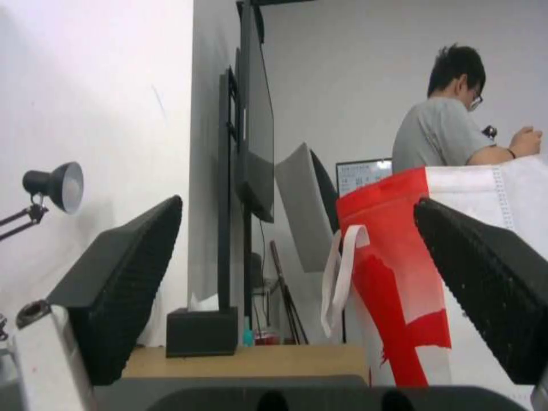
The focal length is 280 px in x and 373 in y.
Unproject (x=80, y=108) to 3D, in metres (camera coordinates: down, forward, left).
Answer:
(-0.285, 1.061, 0.758)

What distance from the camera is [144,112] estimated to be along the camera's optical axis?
103.5 cm

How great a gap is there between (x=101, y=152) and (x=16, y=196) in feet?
1.170

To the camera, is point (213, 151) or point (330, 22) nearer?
point (213, 151)

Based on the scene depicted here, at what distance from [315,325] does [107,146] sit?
243.3 cm

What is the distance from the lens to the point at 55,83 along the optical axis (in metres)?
1.083

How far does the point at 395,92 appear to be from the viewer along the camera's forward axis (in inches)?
115.62

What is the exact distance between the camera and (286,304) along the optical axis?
2726 millimetres

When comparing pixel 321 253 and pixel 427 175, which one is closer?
pixel 427 175

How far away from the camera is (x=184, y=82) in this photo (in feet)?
3.396

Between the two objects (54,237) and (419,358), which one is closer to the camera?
(419,358)

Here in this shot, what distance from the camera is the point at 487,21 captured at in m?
2.872

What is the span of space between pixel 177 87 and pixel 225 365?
75.6cm

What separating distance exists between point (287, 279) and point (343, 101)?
62.39 inches

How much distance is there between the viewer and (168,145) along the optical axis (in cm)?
101.1

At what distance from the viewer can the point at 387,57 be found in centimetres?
300.2

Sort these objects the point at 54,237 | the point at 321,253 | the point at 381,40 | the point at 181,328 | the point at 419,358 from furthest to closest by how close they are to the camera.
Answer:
the point at 381,40 → the point at 321,253 → the point at 54,237 → the point at 181,328 → the point at 419,358

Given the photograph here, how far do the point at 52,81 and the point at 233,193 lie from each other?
2.650 feet

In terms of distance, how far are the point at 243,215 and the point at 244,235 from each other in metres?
0.089

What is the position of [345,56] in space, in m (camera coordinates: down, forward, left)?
(-1.266, 3.092, -0.771)

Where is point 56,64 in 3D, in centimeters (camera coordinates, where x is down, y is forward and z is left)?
(-42.6, 109.1, 87.7)

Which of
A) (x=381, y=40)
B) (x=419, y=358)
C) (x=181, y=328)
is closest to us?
(x=419, y=358)

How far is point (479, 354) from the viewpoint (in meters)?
0.284
